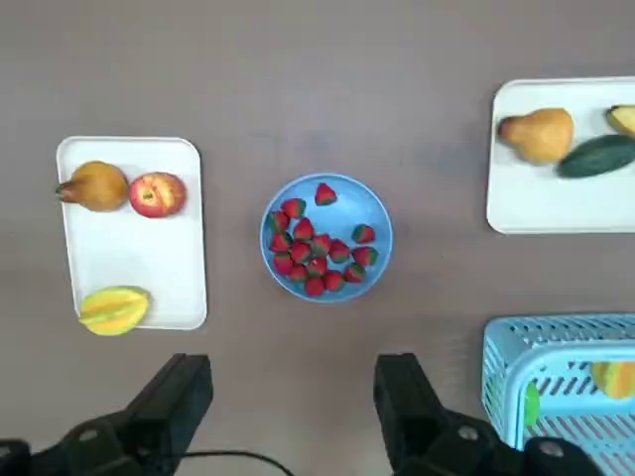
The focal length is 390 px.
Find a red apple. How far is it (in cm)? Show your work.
Location: (157, 195)
Endpoints: (158, 173), (158, 217)
Size in the image = 217 − 173 = 44 px
Actual size ≈ 6.4 cm
Distance from the camera = focal length × actual size / size in the image = 390 × 6.4 / 44 = 56.7 cm
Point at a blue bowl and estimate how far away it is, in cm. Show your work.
Location: (356, 203)
Endpoints: (260, 238), (392, 238)
Size in the image = 392 − 260 = 132 px
Actual size ≈ 19.9 cm
Distance from the camera = focal length × actual size / size in the image = 390 × 19.9 / 132 = 58.8 cm
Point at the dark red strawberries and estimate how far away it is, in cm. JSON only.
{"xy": [316, 254], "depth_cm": 58.4}
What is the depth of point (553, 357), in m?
0.443
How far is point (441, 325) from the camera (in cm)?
62.7
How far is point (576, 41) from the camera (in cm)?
53.1
